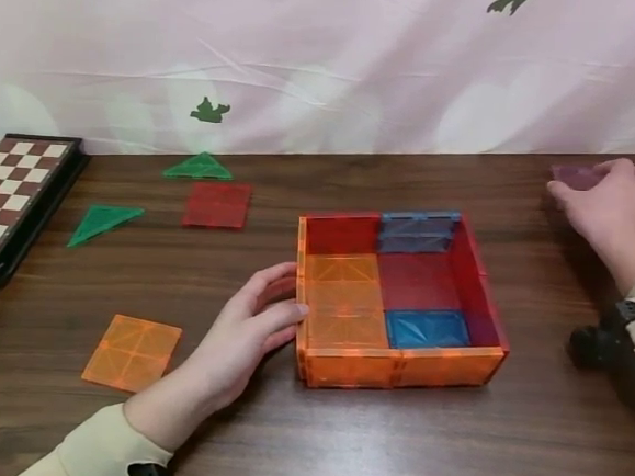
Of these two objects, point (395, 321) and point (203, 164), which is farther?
point (203, 164)

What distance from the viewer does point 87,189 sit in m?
0.64

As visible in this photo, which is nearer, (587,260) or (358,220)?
(358,220)

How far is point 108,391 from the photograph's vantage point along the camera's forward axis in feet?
1.53

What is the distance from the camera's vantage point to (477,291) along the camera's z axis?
47.4 centimetres

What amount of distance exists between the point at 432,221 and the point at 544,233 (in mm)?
150

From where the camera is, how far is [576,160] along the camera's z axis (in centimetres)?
66.3

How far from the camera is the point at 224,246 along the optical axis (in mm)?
575

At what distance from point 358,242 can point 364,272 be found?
36 mm

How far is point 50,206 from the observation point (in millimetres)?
602

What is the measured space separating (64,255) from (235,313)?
0.910 feet

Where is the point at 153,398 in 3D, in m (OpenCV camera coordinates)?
(-0.122, 0.132, 0.377)

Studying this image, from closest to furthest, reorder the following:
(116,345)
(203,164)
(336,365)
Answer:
(336,365), (116,345), (203,164)

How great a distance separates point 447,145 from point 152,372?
1.506ft

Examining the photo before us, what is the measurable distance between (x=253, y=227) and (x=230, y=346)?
0.22 m

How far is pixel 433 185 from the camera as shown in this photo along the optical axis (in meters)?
0.63

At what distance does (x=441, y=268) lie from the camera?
0.56m

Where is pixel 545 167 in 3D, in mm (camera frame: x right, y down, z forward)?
(279, -98, 657)

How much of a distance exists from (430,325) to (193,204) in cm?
31.1

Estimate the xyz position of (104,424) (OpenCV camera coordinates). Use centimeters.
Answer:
(-15.7, 15.2, 37.1)

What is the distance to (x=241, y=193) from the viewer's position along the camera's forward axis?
62.7 centimetres

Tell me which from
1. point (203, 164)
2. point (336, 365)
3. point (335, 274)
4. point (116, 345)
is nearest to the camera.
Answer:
point (336, 365)

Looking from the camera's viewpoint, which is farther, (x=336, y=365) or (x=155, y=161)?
(x=155, y=161)
